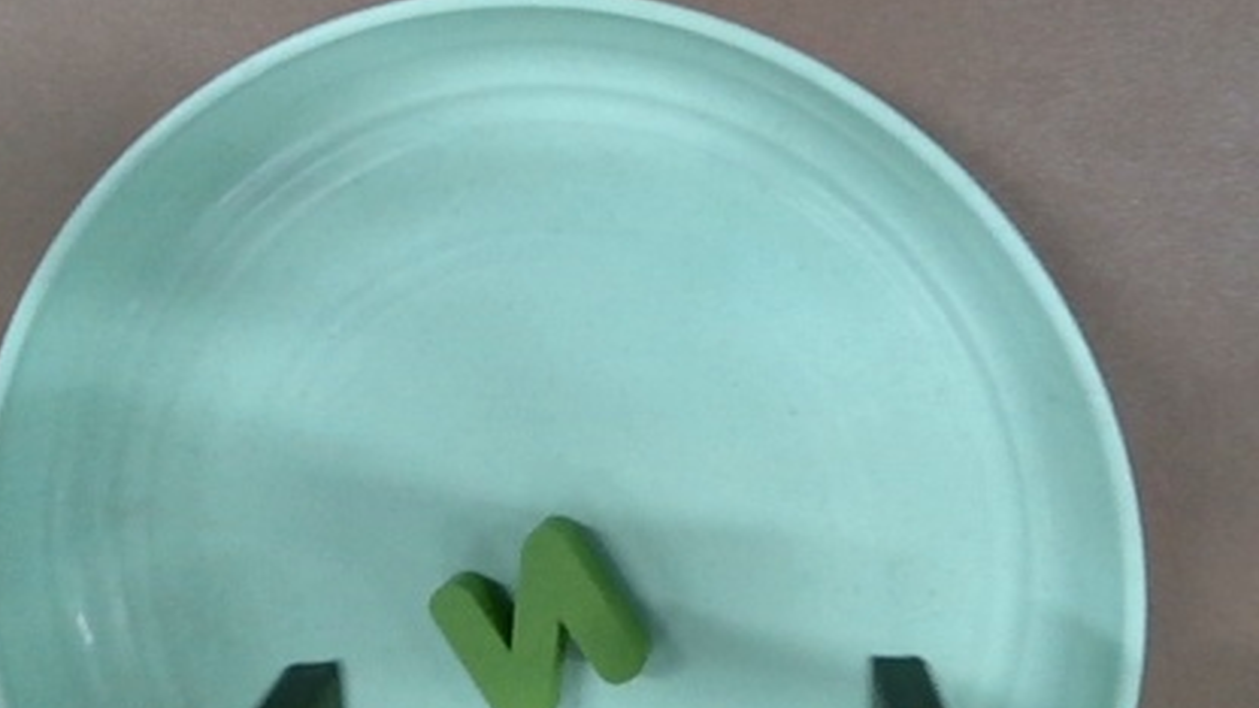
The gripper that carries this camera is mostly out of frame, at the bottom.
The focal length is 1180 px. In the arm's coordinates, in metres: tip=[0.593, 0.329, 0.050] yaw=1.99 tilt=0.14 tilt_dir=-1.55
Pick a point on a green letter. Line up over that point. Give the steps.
Green letter: at (534, 624)
Where the gripper would land: (657, 585)
Offset right in the picture ≈ -0.021 m
Offset up in the picture ≈ -0.005 m
Picture right, in the arm's axes = (cos(yaw), sin(yaw)) = (cos(1.99), sin(1.99)) = (-0.407, 0.913)
Picture up, in the arm's axes = (-sin(yaw), cos(yaw)) = (-0.913, -0.407)
Move = offset right * picture right + offset up * picture up = -0.021 * (-0.407, 0.913) + (-0.005) * (-0.913, -0.407) = (0.013, -0.017) m
New position = tip + move = (0.593, 0.329) + (0.013, -0.017) = (0.606, 0.312) m
Length of the move = sqrt(0.013^2 + (-0.017)^2) = 0.021 m
Lined up before moving (within 0.02 m)? 0.021 >= 0.02, so no
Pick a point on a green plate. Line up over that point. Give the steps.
Green plate: at (167, 301)
Where the gripper would land: (657, 585)
Offset right in the picture ≈ -0.086 m
Offset up in the picture ≈ 0.053 m
Picture right, in the arm's axes = (cos(yaw), sin(yaw)) = (cos(1.99), sin(1.99)) = (-0.407, 0.913)
Picture up, in the arm's axes = (-sin(yaw), cos(yaw)) = (-0.913, -0.407)
Move = offset right * picture right + offset up * picture up = -0.086 * (-0.407, 0.913) + 0.053 * (-0.913, -0.407) = (-0.013, -0.100) m
New position = tip + move = (0.593, 0.329) + (-0.013, -0.100) = (0.580, 0.229) m
Length of the move = sqrt((-0.013)^2 + (-0.100)^2) = 0.101 m
Lined up before moving (within 0.02 m)? 0.101 >= 0.02, so no
